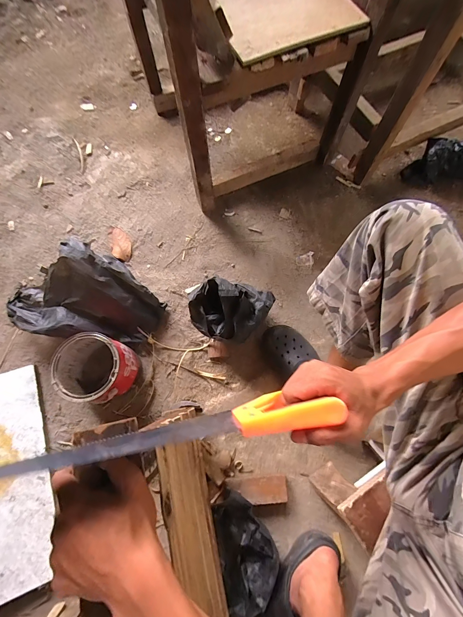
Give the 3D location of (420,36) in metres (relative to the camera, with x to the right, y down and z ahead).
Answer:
(0.746, -1.070, 1.080)

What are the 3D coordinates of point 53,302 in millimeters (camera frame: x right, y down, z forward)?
(-471, -16, 726)

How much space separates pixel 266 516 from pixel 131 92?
147.4 cm

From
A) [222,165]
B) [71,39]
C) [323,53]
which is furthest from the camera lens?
[71,39]

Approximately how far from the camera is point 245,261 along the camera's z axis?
867 millimetres

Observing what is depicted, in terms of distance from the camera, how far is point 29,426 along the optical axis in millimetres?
703

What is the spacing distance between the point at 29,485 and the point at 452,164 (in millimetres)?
1541

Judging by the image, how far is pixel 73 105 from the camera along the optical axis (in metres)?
1.066

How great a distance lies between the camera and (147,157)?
983 millimetres

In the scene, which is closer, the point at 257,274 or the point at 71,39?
the point at 257,274

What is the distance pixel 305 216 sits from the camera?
0.921 meters

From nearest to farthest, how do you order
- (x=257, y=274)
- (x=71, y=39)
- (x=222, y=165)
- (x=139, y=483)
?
(x=139, y=483) < (x=257, y=274) < (x=222, y=165) < (x=71, y=39)

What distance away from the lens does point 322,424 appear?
0.254m

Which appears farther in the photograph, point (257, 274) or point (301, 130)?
point (301, 130)

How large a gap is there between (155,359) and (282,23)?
0.855 meters

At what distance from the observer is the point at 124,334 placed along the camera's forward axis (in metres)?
0.768

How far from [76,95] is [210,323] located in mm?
1103

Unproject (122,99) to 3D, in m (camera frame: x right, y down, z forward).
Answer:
(-0.427, -0.818, 1.071)

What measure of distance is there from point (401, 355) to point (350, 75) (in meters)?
0.839

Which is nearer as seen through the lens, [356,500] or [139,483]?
[139,483]

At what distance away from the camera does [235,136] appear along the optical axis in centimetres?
102.1

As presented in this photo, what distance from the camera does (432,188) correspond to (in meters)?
0.943

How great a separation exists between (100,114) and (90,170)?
0.262 metres
